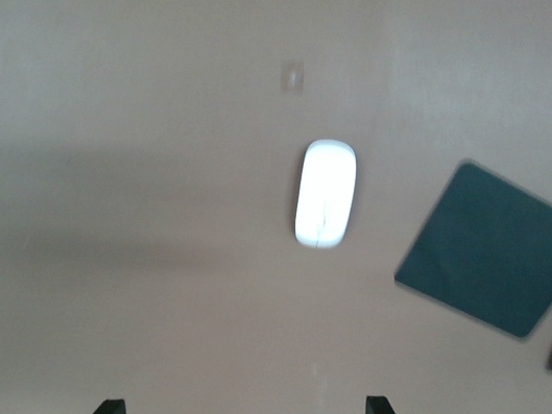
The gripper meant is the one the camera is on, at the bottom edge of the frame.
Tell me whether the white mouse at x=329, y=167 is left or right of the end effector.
Right.
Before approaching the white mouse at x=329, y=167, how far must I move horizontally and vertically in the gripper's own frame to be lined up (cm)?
Right: 6.9 centimeters, then up: 12.9 centimeters.
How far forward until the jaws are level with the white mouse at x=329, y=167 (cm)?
27.7 centimeters.
